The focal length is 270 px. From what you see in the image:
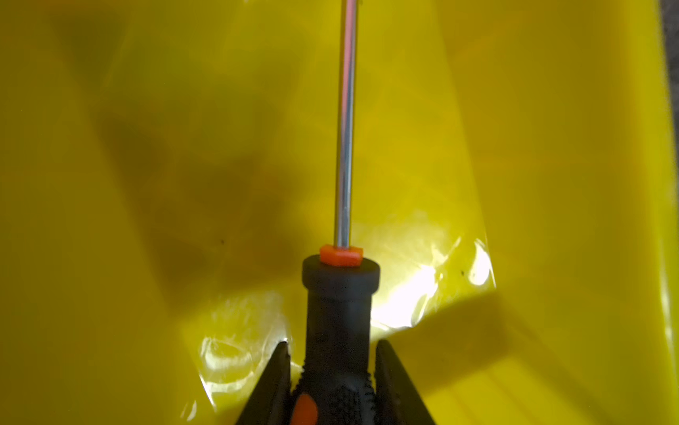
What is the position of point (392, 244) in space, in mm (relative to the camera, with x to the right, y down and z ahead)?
(27, 15, 137)

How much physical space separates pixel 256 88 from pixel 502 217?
126 mm

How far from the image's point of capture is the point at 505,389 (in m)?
0.143

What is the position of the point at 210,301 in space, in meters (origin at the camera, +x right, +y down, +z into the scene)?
(-0.061, 0.039, 0.126)

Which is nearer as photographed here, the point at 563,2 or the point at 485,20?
the point at 563,2

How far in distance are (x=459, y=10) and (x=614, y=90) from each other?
0.068m

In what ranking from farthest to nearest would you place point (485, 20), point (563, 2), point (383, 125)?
point (383, 125) → point (485, 20) → point (563, 2)

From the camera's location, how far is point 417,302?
14.4 centimetres

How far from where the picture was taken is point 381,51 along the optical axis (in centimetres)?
12.3

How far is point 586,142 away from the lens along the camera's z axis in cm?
8.0

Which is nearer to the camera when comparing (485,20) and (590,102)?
(590,102)

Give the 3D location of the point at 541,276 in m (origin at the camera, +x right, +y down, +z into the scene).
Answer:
(0.086, 0.025, 0.116)

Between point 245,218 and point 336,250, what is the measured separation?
60 mm

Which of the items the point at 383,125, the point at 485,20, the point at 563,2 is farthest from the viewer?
the point at 383,125

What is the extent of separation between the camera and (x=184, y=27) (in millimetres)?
107

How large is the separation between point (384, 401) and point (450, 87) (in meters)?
0.126

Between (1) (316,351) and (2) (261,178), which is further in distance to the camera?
(2) (261,178)

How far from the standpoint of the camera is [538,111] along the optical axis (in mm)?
91

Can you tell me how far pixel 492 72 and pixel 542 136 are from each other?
0.031 metres

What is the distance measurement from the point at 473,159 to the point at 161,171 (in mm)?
146

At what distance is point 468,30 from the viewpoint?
4.30 inches

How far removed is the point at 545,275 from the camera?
11.4 cm

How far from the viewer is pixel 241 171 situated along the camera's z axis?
0.120m
